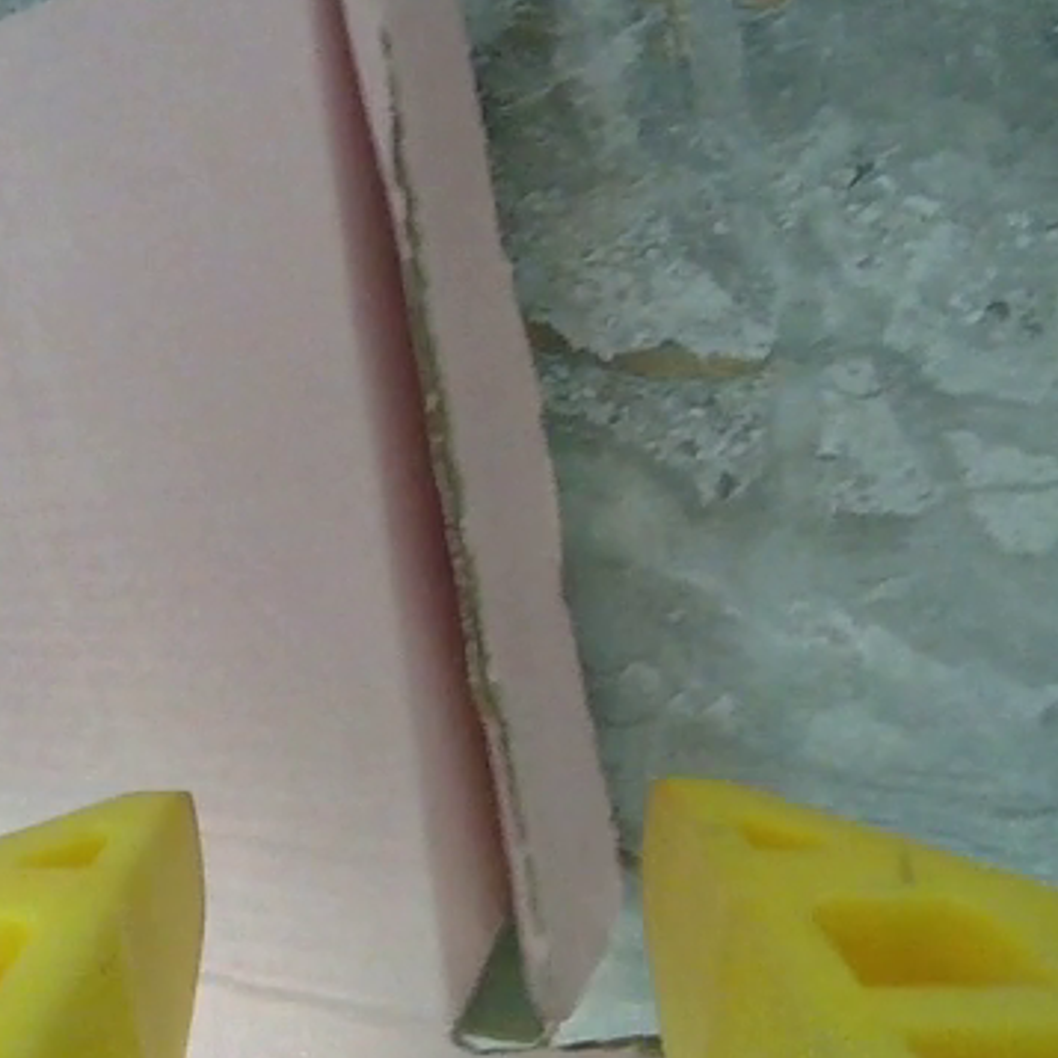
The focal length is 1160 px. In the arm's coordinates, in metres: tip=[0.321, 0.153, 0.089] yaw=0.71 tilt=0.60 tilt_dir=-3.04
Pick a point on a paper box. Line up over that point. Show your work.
Paper box: pixel (45, 401)
Where the gripper would land: (687, 603)
Offset right in the image: about -0.077 m
Offset up in the image: about 0.029 m
Image right, in the arm's axes = (cos(yaw), sin(yaw)) = (cos(0.71), sin(0.71)) = (0.758, 0.652)
Image up, in the arm's axes = (-sin(yaw), cos(yaw)) = (-0.652, 0.758)
Move = offset right * image right + offset up * image up = -0.077 * (0.758, 0.652) + 0.029 * (-0.652, 0.758) = (-0.077, -0.028) m
Goal = tip + move = (0.321, 0.153) + (-0.077, -0.028) = (0.244, 0.125) m
Length of the move = sqrt((-0.077)^2 + (-0.028)^2) = 0.082 m
Already lined up (within 0.02 m)? 0.082 >= 0.02, so no
